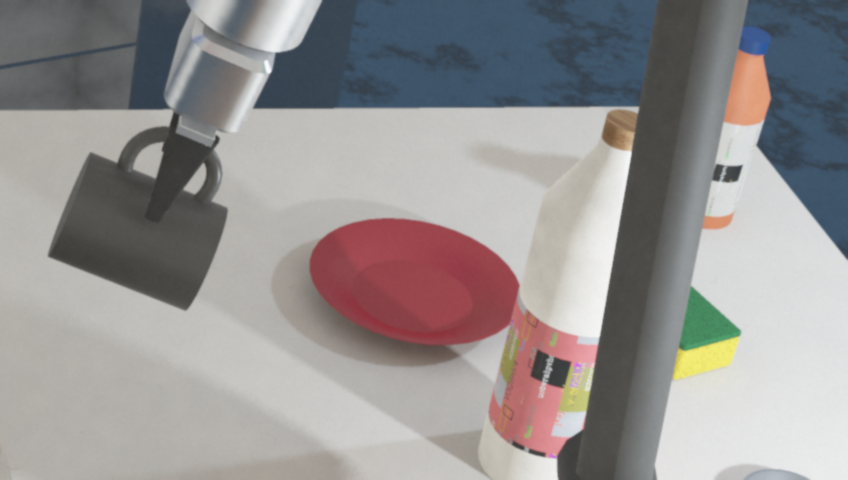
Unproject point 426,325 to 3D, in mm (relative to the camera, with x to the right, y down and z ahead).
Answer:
(2, 71, 1740)

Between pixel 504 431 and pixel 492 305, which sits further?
pixel 492 305

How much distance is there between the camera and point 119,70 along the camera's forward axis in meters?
3.301

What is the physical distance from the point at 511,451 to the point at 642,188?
37.6cm

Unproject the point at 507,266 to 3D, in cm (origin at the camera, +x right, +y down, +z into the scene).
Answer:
(7.2, 2.3, 180.5)

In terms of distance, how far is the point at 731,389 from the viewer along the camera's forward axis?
5.745 feet

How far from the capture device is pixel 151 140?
1263 mm

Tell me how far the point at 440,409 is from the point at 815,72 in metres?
2.493

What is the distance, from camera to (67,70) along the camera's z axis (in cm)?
340.1

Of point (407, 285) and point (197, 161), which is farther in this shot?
point (407, 285)

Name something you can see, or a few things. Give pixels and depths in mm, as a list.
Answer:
- plate (414, 281): 1790 mm

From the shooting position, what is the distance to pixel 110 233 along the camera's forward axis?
4.094ft

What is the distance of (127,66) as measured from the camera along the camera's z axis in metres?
3.277

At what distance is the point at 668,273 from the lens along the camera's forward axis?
128.0 centimetres

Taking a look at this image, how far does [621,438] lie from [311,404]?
353 millimetres

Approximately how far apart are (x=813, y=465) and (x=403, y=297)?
1.202ft

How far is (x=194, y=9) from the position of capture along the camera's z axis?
117.1 cm

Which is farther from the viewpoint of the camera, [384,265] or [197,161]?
[384,265]
